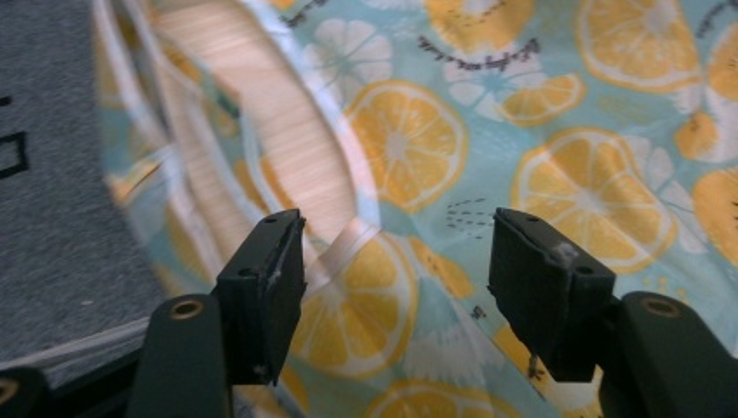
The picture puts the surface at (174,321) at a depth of 6 centimetres.
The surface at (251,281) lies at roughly 7 centimetres from the camera.
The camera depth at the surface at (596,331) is 7 centimetres.
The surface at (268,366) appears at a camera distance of 7 centimetres.
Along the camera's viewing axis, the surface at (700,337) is 6 centimetres out.
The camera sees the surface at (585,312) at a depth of 7 centimetres.
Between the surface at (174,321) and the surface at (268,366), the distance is 2 centimetres.
